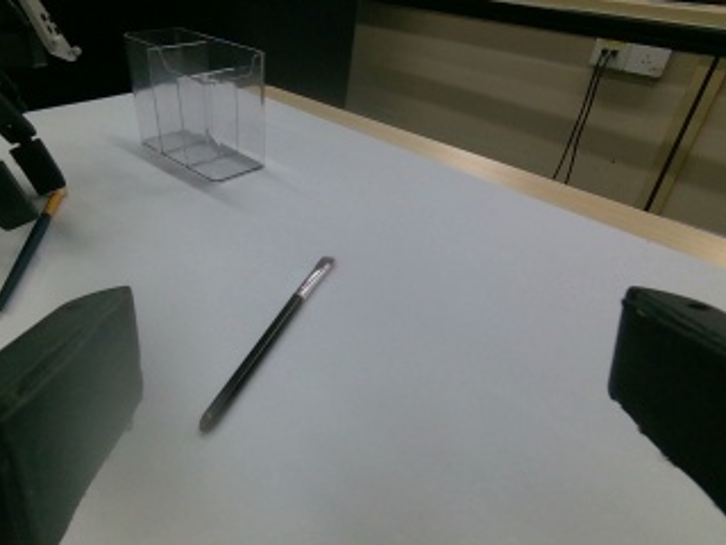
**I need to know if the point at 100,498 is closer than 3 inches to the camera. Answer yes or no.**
No

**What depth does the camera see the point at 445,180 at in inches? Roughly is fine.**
About 18 inches

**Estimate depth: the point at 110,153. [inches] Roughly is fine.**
About 18 inches

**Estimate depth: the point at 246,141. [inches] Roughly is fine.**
About 17 inches

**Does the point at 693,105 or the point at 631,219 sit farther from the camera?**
The point at 693,105

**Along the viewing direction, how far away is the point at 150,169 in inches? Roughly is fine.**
About 17 inches

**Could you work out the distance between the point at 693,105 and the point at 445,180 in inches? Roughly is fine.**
About 45 inches

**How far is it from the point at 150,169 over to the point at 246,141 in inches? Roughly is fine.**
About 4 inches

